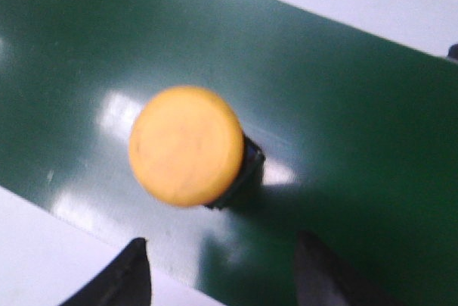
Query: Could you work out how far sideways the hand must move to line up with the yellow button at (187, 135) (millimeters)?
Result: 12 mm to the left
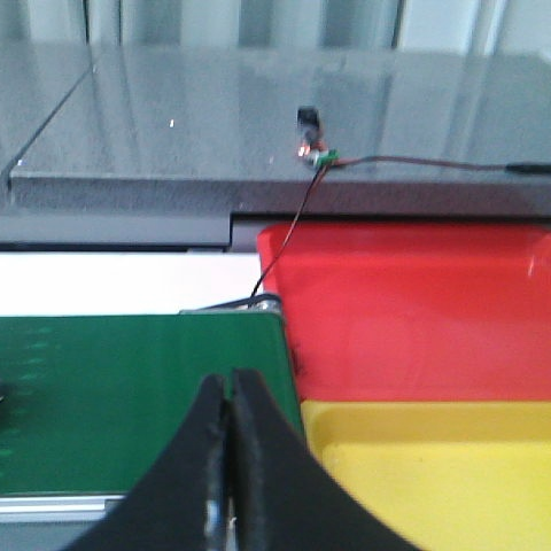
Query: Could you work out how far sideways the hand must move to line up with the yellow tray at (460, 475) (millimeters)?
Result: 154 mm to the right
